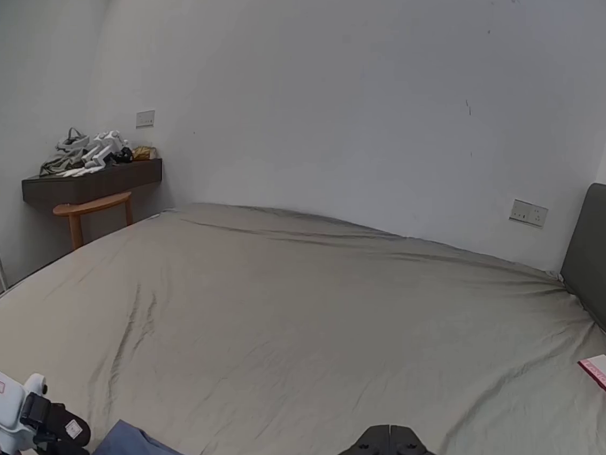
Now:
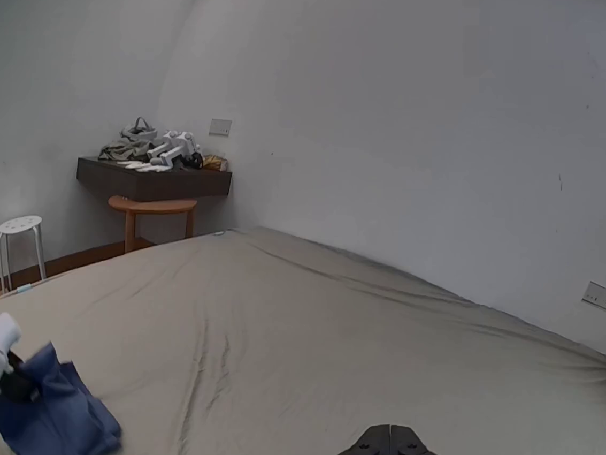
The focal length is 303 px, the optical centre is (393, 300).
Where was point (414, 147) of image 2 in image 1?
[320, 99]
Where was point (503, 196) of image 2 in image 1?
[412, 129]
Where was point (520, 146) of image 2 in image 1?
[422, 80]
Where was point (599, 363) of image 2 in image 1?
[535, 278]
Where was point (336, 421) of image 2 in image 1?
[239, 342]
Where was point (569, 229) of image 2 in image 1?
[485, 151]
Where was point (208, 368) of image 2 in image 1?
[137, 319]
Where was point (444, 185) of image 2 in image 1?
[354, 129]
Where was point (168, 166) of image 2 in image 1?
[101, 165]
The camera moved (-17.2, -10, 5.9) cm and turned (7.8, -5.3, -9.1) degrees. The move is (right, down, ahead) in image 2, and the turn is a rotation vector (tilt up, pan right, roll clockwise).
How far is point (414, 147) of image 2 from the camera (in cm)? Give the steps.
In image 1: (320, 99)
Lens distortion: too large to triangulate
Depth ~ 121.1 cm
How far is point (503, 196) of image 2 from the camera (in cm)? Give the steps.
In image 1: (412, 129)
Lens distortion: too large to triangulate
Depth ~ 119.1 cm
